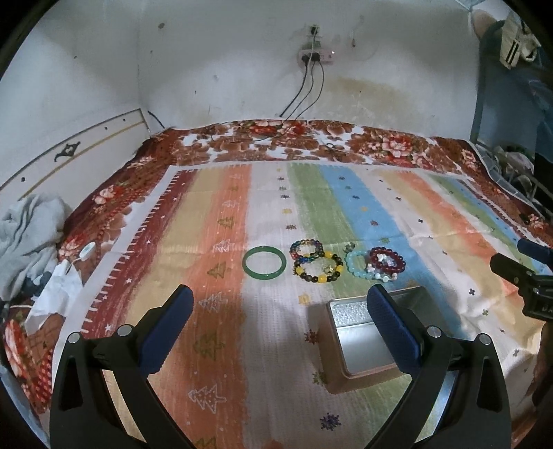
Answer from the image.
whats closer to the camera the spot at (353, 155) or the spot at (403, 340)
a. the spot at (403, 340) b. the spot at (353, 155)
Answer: a
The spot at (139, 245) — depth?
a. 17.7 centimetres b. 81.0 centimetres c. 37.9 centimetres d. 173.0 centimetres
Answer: c
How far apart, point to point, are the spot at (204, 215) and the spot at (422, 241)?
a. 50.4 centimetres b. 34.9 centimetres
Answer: a
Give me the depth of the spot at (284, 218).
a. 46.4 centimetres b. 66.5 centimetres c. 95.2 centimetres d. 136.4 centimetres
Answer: a
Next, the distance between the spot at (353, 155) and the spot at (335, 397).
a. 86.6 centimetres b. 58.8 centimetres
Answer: a
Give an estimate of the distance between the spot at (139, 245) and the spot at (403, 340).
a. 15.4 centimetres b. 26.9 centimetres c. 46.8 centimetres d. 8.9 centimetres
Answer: c
